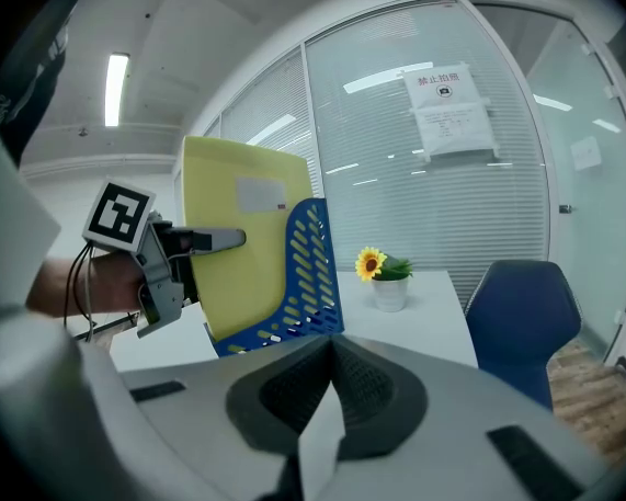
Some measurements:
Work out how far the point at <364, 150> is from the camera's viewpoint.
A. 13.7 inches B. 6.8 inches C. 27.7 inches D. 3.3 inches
C
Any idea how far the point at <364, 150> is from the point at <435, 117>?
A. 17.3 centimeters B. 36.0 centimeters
B
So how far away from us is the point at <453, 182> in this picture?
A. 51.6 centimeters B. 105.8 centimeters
A
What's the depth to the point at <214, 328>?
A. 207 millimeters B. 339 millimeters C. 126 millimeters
A
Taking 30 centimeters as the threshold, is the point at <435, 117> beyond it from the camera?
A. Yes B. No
A
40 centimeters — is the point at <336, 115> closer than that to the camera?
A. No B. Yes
A
